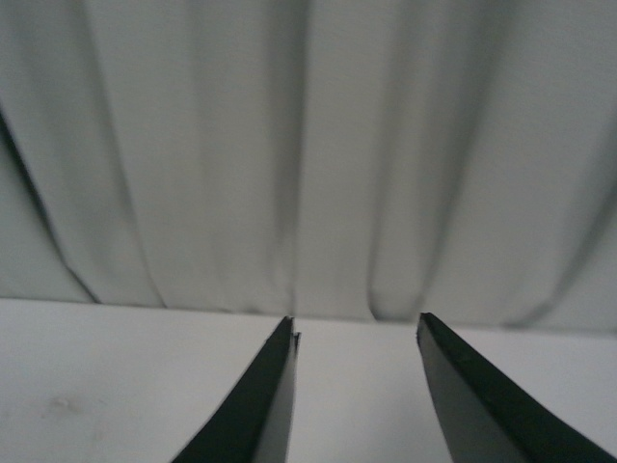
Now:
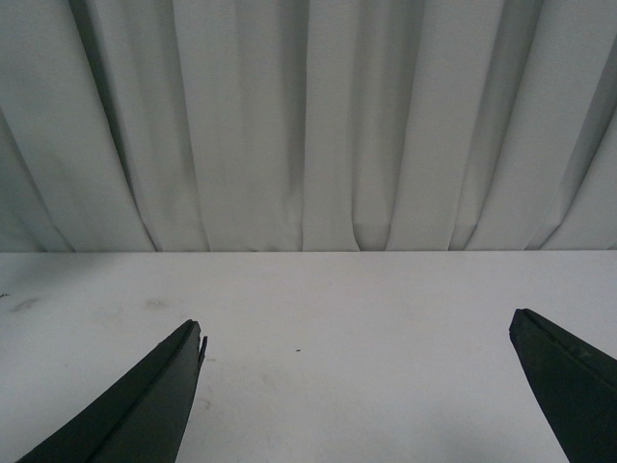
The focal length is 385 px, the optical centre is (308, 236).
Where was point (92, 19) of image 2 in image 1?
out of view
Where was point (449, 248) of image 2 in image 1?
[502, 325]
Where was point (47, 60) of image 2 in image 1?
out of view
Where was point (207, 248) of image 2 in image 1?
[162, 304]
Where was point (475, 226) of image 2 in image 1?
[546, 302]
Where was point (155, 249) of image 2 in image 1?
[92, 299]
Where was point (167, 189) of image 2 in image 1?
[94, 227]
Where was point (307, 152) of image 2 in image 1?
[305, 191]
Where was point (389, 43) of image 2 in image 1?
[459, 19]
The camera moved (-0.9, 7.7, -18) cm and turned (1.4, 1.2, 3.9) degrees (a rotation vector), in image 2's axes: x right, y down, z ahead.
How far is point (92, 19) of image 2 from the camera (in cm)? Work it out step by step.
In image 1: out of view, so can't triangulate
Depth ≈ 41.6 cm
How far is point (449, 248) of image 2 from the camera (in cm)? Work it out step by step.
In image 1: (502, 325)
Lens distortion: small
Corrected for the turn = (502, 325) rotated by (-1.4, -1.2, -3.9) degrees = (499, 321)
Parallax in y = 321 − 248 = 73 px
Pixels from centre = 321 − 236 = 85 px
Depth = (focal length × move down − pixels from centre × move ahead) ÷ parallax = (385 × 7.7 − 85 × (-18)) ÷ 73 = (2964.5 − (-1530)) ÷ 73 = 4494.5 ÷ 73 = 61.6 cm
